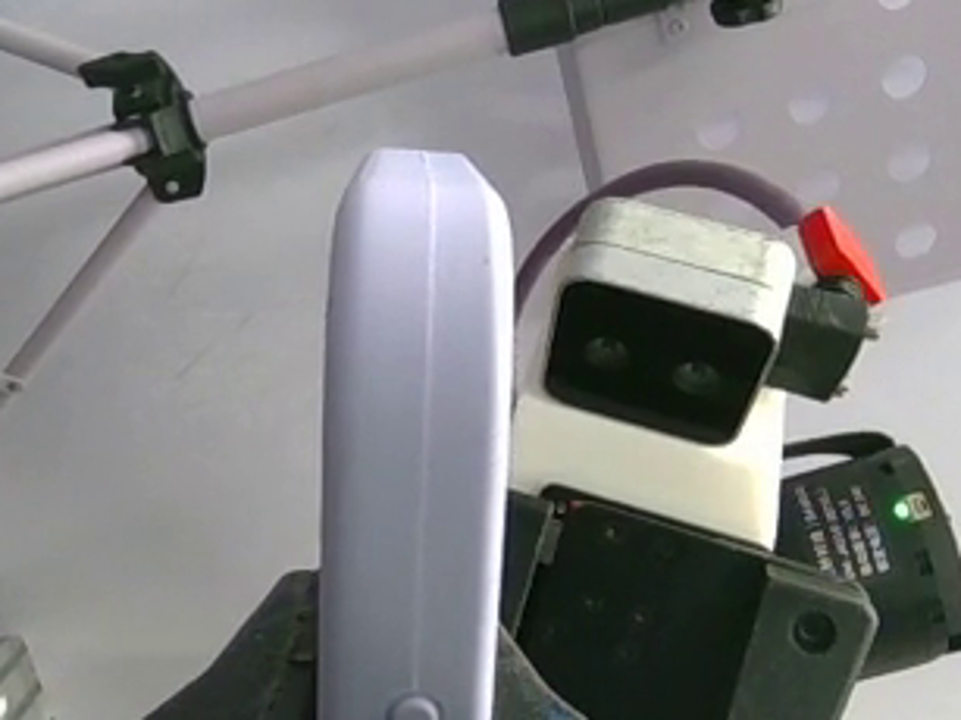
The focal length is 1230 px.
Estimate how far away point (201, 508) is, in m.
0.787
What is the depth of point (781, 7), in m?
0.498
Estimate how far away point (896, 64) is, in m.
0.559
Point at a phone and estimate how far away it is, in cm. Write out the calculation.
Location: (417, 308)
Opposite edges: (316, 673), (492, 678)
Size in the image = √((492 - 316)² + (678 - 673)²) = 176 px
Physical size ≈ 1.2 cm
Depth = focal length · physical size / size in the image = 1230 · 1.2 / 176 = 8.4 cm
